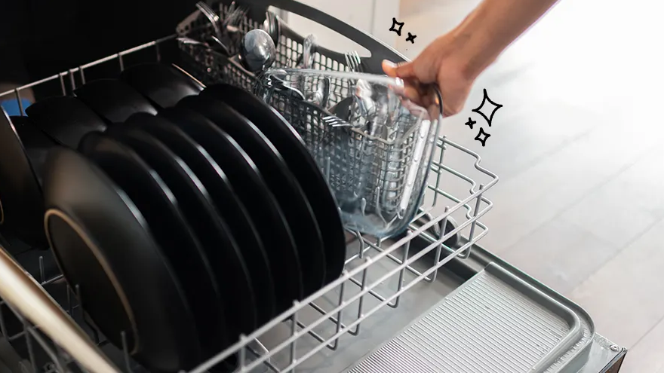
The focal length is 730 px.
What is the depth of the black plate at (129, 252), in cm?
60.1
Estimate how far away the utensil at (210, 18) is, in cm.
98.1
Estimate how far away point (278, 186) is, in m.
0.68
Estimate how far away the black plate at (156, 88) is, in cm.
89.0
